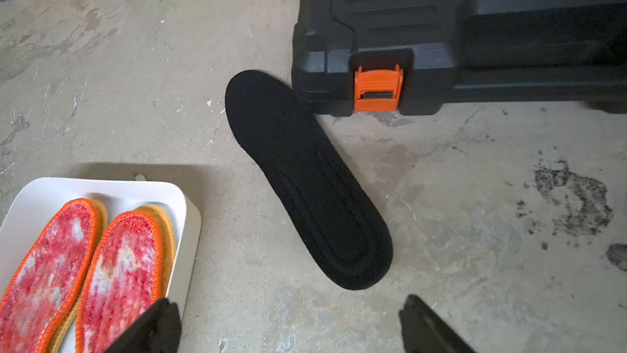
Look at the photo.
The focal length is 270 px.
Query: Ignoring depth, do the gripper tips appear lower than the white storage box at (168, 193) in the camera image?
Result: yes
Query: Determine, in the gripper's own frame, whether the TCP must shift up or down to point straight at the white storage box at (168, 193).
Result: down
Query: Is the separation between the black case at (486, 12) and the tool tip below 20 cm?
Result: no
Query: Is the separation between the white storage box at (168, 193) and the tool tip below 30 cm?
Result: yes
